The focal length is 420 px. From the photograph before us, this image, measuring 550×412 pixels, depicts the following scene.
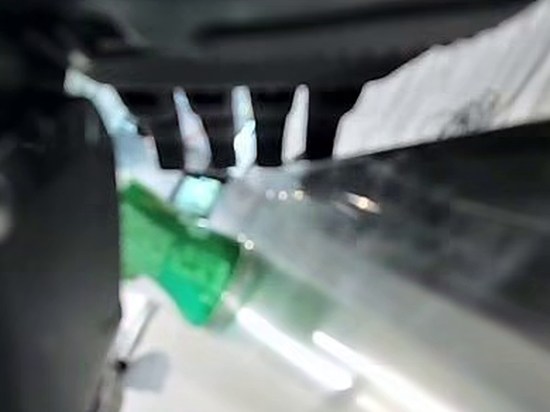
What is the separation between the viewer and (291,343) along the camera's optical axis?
19.5 centimetres

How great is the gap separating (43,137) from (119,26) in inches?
0.77

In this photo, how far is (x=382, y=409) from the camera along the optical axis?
0.17 metres

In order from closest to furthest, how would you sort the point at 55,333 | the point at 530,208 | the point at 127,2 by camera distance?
1. the point at 127,2
2. the point at 55,333
3. the point at 530,208

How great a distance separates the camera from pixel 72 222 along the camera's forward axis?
0.07 metres

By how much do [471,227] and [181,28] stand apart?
149 mm

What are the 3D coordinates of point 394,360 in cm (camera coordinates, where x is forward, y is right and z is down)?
(17.0, 4.6, 5.9)

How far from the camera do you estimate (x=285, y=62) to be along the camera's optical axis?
6.0 centimetres

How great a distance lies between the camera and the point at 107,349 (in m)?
0.09

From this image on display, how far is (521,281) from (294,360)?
0.317ft

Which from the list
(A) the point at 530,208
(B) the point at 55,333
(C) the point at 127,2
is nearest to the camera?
(C) the point at 127,2

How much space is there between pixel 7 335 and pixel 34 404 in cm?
1.6

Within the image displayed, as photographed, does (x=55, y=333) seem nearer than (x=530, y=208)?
Yes

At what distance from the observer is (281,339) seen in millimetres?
197

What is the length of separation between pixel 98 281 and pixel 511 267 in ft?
0.46

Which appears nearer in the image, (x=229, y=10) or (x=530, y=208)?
(x=229, y=10)

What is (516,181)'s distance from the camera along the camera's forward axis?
0.548 feet

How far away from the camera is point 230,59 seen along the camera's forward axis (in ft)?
0.19

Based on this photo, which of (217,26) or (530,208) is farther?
(530,208)

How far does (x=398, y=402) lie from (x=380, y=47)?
0.487ft

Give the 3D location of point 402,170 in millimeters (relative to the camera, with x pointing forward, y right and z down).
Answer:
(194, 58, -17)

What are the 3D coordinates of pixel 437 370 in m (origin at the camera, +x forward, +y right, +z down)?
(0.159, 0.058, 0.058)

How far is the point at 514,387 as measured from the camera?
0.14 meters
